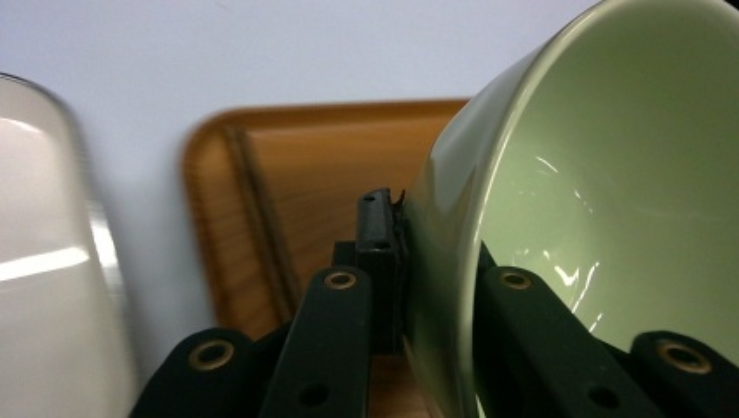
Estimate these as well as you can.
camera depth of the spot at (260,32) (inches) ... 9
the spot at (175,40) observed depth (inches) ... 8
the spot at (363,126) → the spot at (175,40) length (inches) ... 4
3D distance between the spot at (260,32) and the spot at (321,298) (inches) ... 8
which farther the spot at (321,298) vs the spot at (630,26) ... spot at (630,26)
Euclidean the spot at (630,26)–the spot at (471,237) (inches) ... 3
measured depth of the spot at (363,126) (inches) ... 9
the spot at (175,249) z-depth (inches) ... 6
